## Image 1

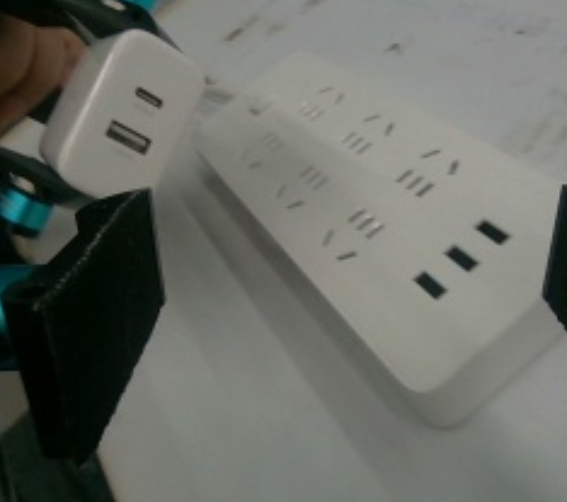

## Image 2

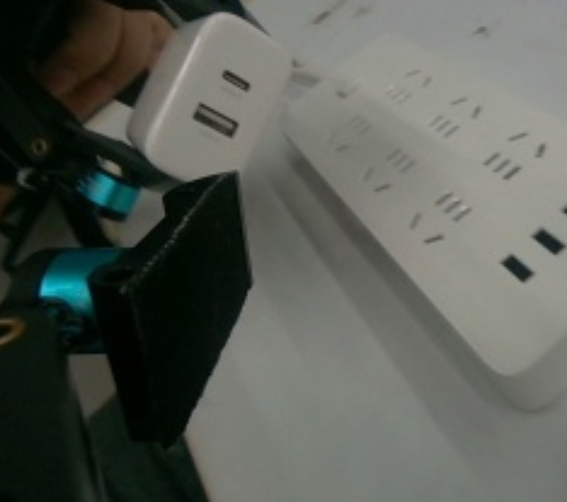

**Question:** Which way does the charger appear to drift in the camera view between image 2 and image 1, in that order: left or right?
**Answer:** left

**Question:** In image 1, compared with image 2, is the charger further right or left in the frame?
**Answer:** left

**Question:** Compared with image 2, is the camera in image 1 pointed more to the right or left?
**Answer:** right

